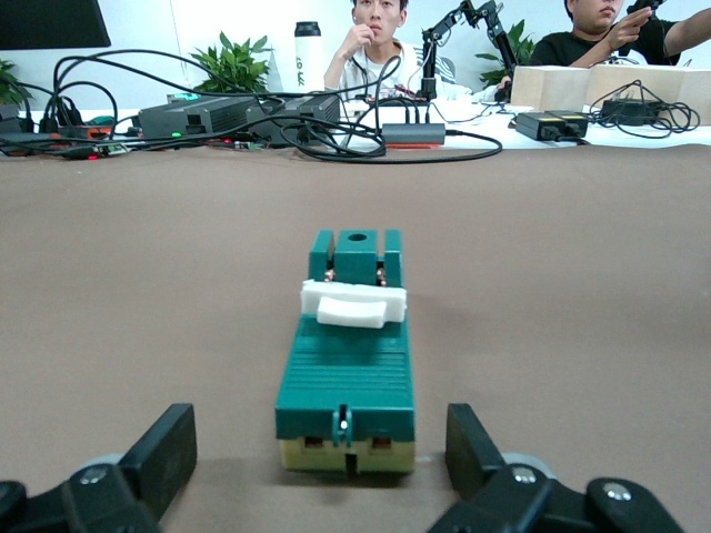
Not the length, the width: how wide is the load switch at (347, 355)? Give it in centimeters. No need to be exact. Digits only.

4

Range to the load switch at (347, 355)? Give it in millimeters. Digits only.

150

